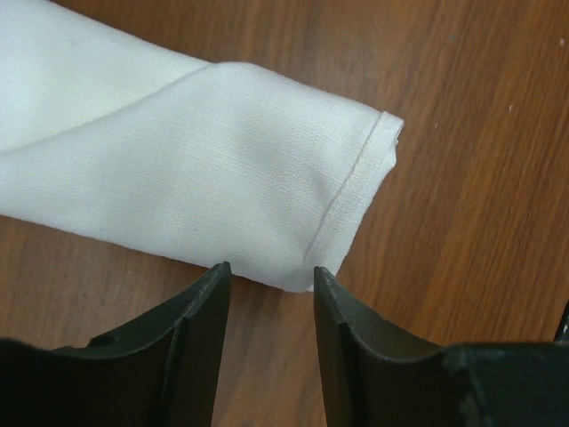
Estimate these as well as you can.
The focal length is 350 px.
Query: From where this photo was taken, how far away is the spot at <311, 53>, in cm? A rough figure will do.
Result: Approx. 17 centimeters.
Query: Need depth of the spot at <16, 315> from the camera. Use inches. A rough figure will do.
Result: Approx. 6 inches.
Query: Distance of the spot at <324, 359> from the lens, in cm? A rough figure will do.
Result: Approx. 11 centimeters.
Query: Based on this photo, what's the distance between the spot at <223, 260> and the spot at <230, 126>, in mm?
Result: Approx. 57 millimeters.
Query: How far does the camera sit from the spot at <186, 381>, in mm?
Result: Approx. 84 millimeters.
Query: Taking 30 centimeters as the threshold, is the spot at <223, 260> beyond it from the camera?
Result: No.
